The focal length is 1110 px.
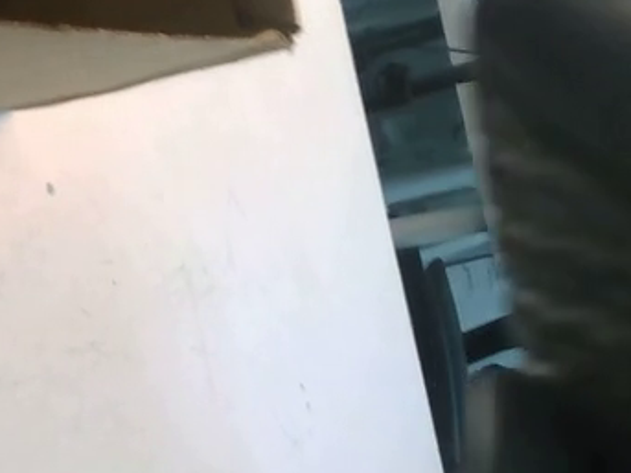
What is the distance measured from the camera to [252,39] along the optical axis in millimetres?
376

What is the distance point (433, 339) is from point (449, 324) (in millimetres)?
53

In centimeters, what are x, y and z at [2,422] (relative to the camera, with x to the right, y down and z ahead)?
(-11.6, 6.9, 42.3)

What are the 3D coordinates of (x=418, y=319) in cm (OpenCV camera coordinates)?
(13.9, 11.2, 149.9)

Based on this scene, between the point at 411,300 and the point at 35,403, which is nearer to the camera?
the point at 35,403

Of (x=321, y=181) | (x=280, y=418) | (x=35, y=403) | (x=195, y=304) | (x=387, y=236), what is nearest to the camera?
(x=35, y=403)

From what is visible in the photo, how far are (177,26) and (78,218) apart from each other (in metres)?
0.110

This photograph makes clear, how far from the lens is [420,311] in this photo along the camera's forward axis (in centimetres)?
150.5

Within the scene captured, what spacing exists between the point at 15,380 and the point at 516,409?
1.190ft

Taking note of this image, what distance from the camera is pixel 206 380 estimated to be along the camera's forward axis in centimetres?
56.6

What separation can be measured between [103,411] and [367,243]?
0.368m

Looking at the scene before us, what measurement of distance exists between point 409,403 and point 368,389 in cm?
8.0

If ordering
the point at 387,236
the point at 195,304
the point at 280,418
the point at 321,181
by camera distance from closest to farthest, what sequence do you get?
the point at 195,304 < the point at 280,418 < the point at 321,181 < the point at 387,236

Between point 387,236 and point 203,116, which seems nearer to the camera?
point 203,116

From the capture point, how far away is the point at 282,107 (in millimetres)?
723

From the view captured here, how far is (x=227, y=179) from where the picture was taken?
631mm

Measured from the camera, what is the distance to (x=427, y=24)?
5.582 feet

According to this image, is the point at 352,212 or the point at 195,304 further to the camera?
the point at 352,212

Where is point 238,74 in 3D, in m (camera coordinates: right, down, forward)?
(-0.046, -0.097, 0.671)

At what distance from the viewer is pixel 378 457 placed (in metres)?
0.759

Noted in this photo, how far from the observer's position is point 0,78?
340 mm

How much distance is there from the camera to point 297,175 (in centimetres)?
72.4

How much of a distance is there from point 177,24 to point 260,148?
25.5 cm
